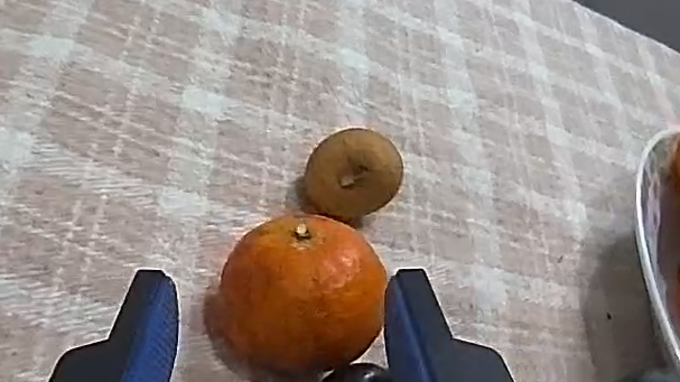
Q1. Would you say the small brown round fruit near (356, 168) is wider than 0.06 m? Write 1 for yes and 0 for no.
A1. 0

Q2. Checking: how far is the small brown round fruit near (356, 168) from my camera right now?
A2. approx. 7.4 in

